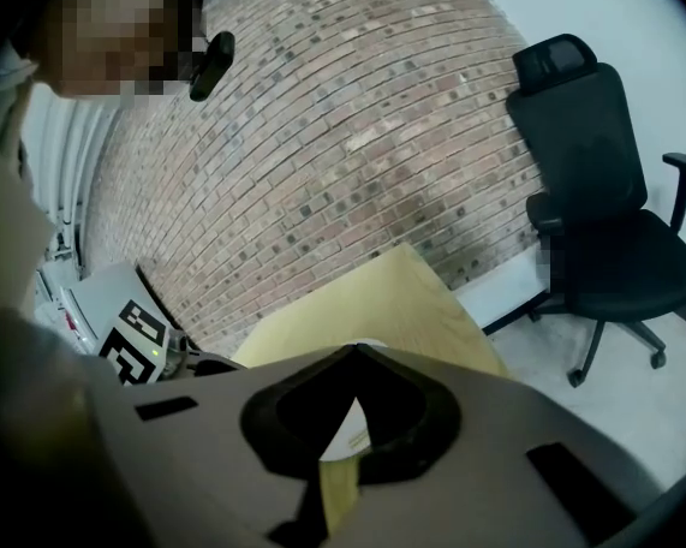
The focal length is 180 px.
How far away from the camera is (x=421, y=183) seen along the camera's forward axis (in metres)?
0.579

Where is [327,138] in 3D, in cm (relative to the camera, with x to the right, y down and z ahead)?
(-6.3, -48.6, 55.0)

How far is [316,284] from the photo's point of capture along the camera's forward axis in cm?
81.7

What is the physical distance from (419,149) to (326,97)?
0.397m

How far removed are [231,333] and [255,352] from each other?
79.7 cm

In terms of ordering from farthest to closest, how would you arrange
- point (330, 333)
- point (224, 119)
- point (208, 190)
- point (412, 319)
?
point (208, 190)
point (224, 119)
point (330, 333)
point (412, 319)

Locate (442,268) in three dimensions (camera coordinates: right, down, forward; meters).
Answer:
(0.428, -0.017, 0.714)

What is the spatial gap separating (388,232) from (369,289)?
14.21 inches

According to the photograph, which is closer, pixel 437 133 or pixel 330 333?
pixel 330 333

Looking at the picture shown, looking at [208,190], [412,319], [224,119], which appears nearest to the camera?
[412,319]

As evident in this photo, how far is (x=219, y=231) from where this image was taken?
0.762 meters

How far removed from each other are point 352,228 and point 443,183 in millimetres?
395

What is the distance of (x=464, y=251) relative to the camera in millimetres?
669

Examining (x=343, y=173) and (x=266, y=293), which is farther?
(x=266, y=293)

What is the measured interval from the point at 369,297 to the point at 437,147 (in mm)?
599

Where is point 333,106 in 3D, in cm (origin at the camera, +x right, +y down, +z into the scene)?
(-4.4, -59.7, 49.2)

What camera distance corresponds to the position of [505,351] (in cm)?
66.2

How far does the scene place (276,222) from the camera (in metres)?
0.714

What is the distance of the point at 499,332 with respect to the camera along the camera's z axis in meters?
0.743

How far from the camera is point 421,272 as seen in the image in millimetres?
325

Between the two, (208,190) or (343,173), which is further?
(208,190)

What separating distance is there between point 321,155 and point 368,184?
206mm

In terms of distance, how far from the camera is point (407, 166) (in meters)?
0.559
